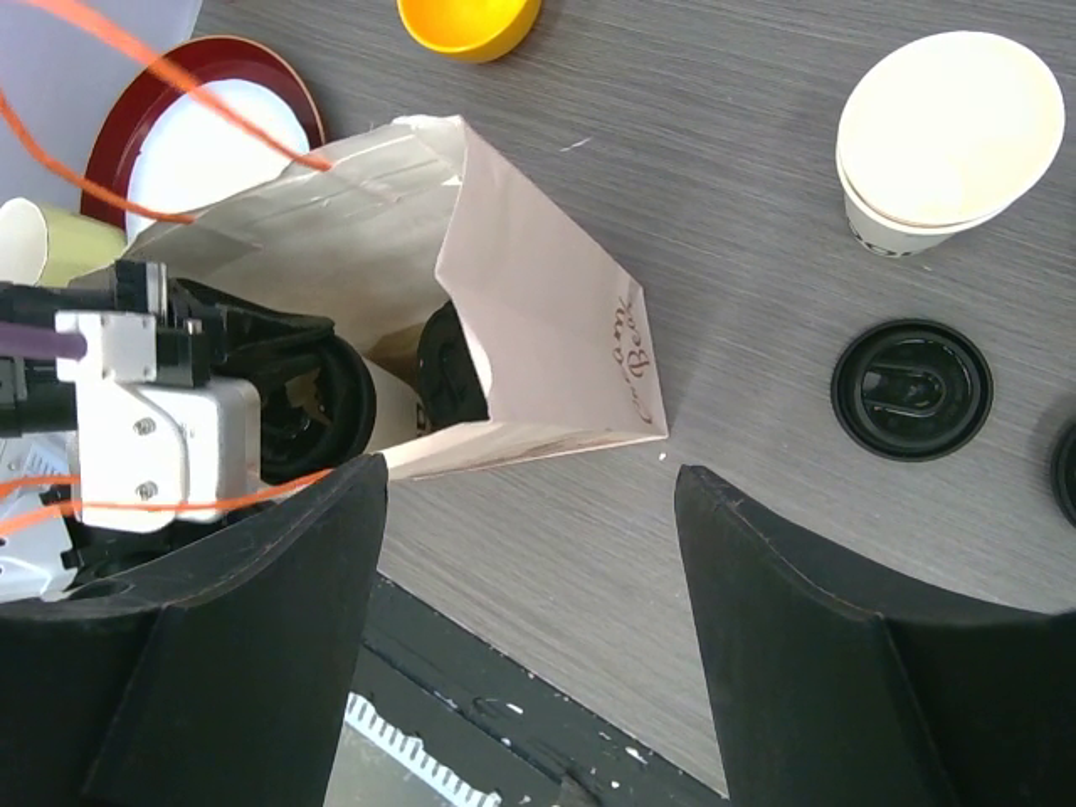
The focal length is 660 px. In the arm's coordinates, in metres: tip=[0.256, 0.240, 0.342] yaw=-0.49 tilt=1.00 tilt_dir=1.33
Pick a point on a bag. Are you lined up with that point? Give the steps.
Bag: at (421, 219)
Where the gripper would land if lowered straight down: (707, 466)
Offset right in the image ≈ -0.105 m
Offset up in the image ≈ 0.116 m
Image right, in the arm's axes = (cos(yaw), sin(yaw)) = (cos(-0.49), sin(-0.49)) = (0.882, -0.471)
Image up, in the arm's axes = (-sin(yaw), cos(yaw)) = (0.471, 0.882)
Move = offset right × image right + offset up × image up = -0.105 × (0.882, -0.471) + 0.116 × (0.471, 0.882) = (-0.038, 0.152) m
Goal = tip + move = (0.256, 0.240) + (-0.038, 0.152) = (0.218, 0.392) m
Length of the move = √((-0.038)² + 0.152²) = 0.157 m
Lined up (within 0.02 m)? 0.157 ≥ 0.02, so no
